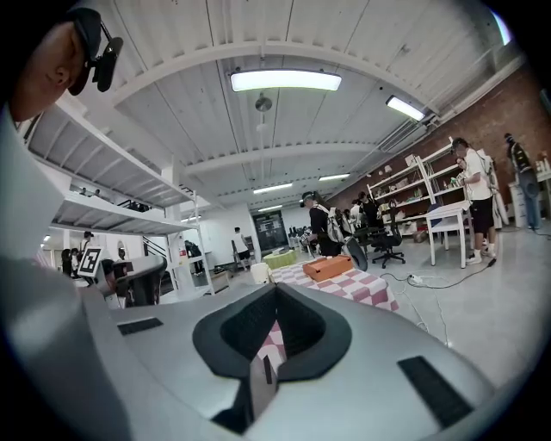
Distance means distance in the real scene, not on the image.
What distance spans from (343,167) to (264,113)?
373.4 cm

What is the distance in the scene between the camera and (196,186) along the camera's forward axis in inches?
118.07

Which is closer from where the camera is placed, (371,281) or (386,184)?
(371,281)

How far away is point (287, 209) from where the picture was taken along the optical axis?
5.46m

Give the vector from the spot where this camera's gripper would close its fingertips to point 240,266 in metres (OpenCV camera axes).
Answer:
(-1.561, 2.034, 5.184)

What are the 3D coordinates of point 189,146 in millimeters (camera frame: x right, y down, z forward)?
(-1616, -1325, 1962)

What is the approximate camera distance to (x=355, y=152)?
3.44m

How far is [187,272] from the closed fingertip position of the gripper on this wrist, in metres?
2.39

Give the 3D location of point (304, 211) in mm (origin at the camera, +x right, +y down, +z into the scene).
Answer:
(1178, -292, 5507)

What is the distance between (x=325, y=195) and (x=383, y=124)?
361.1 cm

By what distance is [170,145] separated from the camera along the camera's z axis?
174.3 centimetres

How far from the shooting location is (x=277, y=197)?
17.364 feet

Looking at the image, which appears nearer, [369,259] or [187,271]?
[187,271]

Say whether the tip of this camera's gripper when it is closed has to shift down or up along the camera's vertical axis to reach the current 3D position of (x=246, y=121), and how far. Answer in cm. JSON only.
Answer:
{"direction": "up", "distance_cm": 164.6}

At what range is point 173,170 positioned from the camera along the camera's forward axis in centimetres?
191.1

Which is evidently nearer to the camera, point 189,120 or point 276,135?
point 189,120

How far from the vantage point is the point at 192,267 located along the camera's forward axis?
467.3 cm

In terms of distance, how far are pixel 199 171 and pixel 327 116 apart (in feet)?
9.35

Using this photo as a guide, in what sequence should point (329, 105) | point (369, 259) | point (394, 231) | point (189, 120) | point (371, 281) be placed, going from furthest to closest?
point (369, 259) → point (394, 231) → point (329, 105) → point (189, 120) → point (371, 281)

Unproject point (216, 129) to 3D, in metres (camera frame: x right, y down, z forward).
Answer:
(-1.010, -1.482, 1.806)

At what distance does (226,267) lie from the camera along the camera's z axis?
14.438ft

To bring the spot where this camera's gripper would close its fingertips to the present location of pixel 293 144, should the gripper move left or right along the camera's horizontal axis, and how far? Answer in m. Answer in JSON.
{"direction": "right", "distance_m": 0.373}

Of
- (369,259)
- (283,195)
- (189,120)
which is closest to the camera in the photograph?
(189,120)

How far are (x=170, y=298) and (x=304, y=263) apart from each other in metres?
1.64

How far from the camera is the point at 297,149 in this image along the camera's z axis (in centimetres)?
273.5

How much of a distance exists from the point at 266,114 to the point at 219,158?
4.462 feet

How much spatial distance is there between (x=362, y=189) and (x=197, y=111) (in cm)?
529.9
